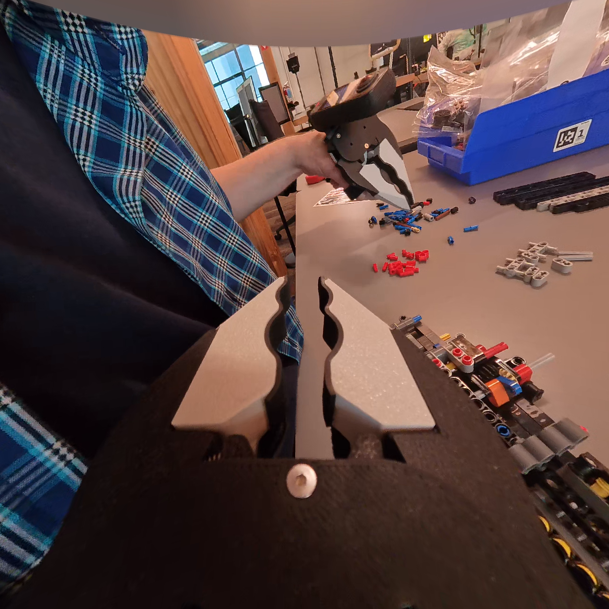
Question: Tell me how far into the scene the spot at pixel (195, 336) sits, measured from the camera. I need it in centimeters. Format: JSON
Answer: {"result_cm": 18.4}

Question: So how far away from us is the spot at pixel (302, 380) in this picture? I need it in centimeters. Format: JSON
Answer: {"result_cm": 23.5}

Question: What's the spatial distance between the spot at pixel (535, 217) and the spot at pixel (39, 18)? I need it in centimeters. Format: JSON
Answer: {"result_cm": 46.4}

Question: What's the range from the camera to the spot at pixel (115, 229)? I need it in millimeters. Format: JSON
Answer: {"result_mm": 164}

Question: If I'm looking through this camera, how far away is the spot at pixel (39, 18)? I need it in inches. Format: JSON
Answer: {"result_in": 5.8}

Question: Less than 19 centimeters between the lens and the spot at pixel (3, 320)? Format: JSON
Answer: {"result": true}

